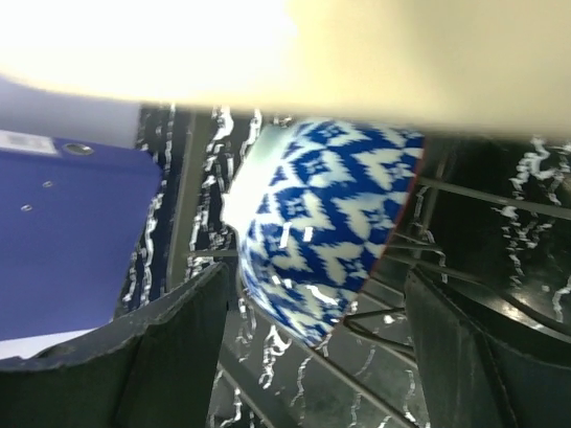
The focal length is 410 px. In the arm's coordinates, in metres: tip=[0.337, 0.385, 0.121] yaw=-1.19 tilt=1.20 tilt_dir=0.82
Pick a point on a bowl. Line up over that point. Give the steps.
Bowl: pixel (317, 197)
Spot straight below the gripper: (313, 275)
Error right in the picture ≈ 0.013 m
Error up in the picture ≈ 0.025 m
Picture right, in the arm's axes = (cos(yaw), sin(yaw)) = (cos(-1.19), sin(-1.19)) = (0.372, -0.928)
Picture up, in the arm's axes = (-sin(yaw), cos(yaw)) = (0.928, 0.372)
Move = error right × picture right + error up × picture up = 0.013 × (0.372, -0.928) + 0.025 × (0.928, 0.372) = (0.028, -0.003) m
Goal = tip + move = (0.337, 0.385) + (0.028, -0.003) = (0.365, 0.382) m
Distance to move = √(0.028² + (-0.003)²) = 0.028 m
Lined up to begin with (within 0.02 m)? 0.028 ≥ 0.02, so no
